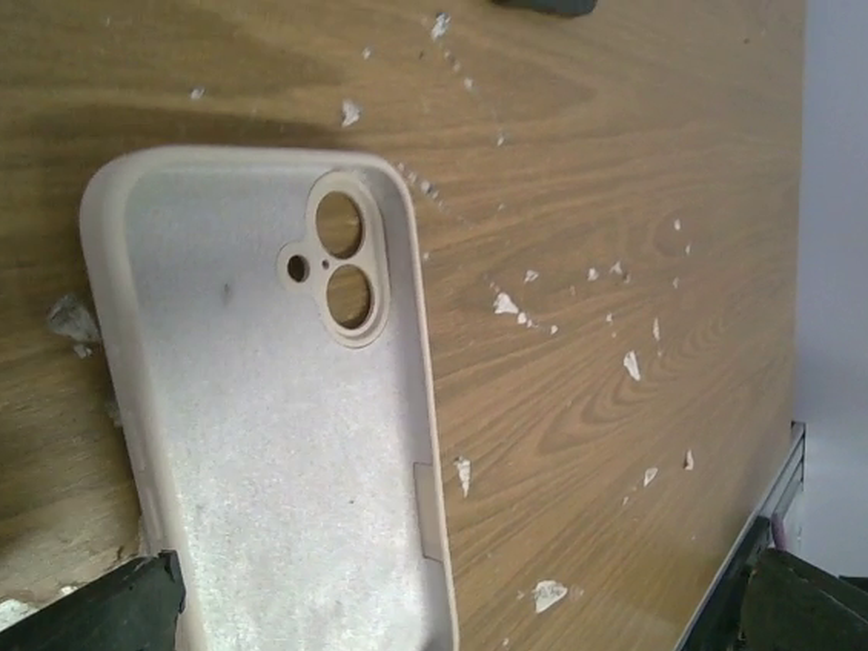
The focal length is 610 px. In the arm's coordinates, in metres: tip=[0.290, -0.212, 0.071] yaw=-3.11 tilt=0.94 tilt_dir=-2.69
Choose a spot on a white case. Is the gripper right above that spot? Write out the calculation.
White case: pixel (281, 430)
Going straight down, the gripper lands at: (244, 513)
Gap right in the image ≈ 0.011 m
Gap up in the image ≈ 0.017 m
Image right, in the arm's axes = (cos(yaw), sin(yaw)) = (cos(-3.11), sin(-3.11)) = (-1.000, -0.032)
Image up, in the arm's axes = (-sin(yaw), cos(yaw)) = (0.032, -1.000)
Move = gap right * image right + gap up * image up = 0.011 * (-1.000, -0.032) + 0.017 * (0.032, -1.000) = (-0.010, -0.017) m
Goal = tip + move = (0.290, -0.212) + (-0.010, -0.017) = (0.280, -0.229) m
Length of the move = sqrt((-0.010)^2 + (-0.017)^2) = 0.01972 m
Lined up (within 0.02 m)? 0.01972 < 0.02, so yes
